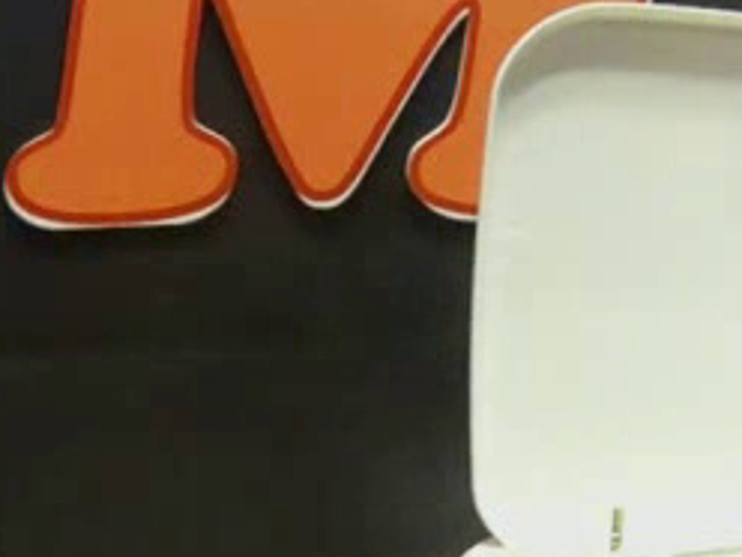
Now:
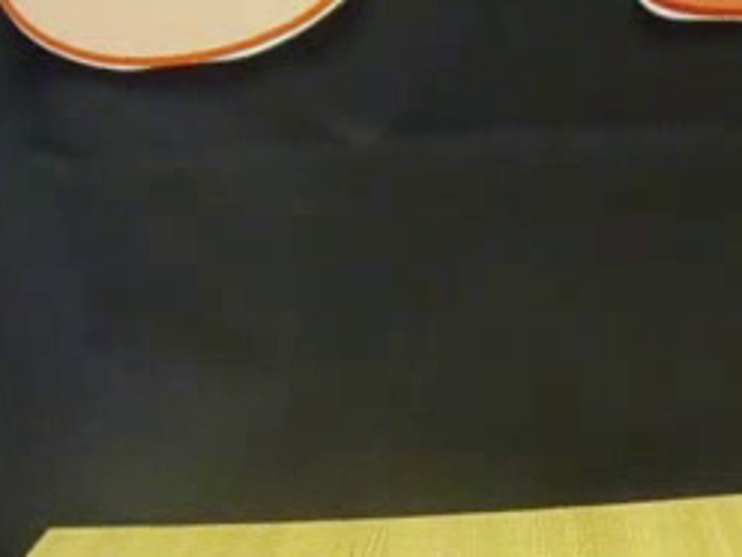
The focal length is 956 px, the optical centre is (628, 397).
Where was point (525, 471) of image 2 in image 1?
out of view
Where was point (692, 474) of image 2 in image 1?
out of view
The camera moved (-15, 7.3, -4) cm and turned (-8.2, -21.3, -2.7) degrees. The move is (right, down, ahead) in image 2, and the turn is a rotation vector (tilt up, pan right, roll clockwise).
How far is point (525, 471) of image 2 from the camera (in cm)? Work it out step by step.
In image 1: out of view, so can't triangulate
Estimated depth ≈ 67.4 cm
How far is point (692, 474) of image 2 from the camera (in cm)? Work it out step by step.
In image 1: out of view, so can't triangulate
Estimated depth ≈ 69.4 cm
